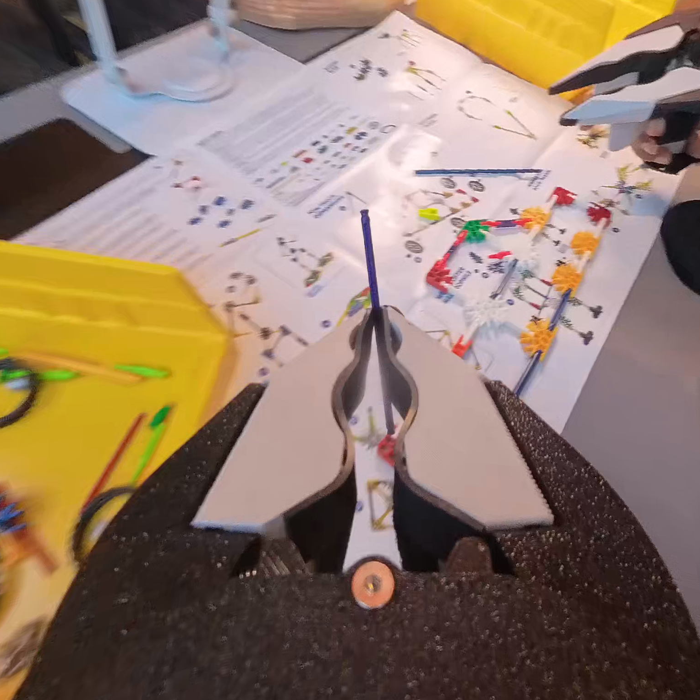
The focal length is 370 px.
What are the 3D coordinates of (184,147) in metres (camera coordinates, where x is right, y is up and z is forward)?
(-0.158, 0.198, 0.380)

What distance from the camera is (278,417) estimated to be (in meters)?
0.088

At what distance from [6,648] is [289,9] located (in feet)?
2.134

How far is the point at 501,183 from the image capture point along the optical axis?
0.377 metres

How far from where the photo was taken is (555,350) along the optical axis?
28.6cm

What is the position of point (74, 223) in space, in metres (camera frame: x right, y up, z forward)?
(-0.225, 0.105, 0.332)

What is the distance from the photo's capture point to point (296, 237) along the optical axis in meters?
0.333

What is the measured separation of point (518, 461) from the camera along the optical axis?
2.85 inches

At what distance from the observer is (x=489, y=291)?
0.313 m

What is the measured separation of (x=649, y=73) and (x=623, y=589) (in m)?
0.415

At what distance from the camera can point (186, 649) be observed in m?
0.048

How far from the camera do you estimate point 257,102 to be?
1.375ft

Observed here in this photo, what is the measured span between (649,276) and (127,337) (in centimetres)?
43.2

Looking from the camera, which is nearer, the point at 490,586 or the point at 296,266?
the point at 490,586

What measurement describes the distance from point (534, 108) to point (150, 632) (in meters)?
0.570

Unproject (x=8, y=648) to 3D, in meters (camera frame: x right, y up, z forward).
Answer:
(-0.164, -0.145, 0.197)

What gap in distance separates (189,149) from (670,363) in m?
0.480

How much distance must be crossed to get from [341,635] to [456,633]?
1.5 centimetres

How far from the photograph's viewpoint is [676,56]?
278 millimetres
